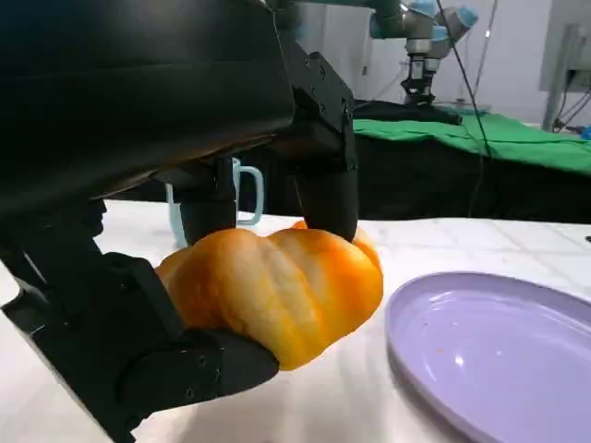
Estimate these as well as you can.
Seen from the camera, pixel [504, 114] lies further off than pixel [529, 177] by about 1203 mm.
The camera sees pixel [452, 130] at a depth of 839 mm.
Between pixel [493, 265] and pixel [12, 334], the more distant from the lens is pixel [493, 265].
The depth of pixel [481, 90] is 1962 mm.
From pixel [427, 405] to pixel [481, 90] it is 2133 mm.
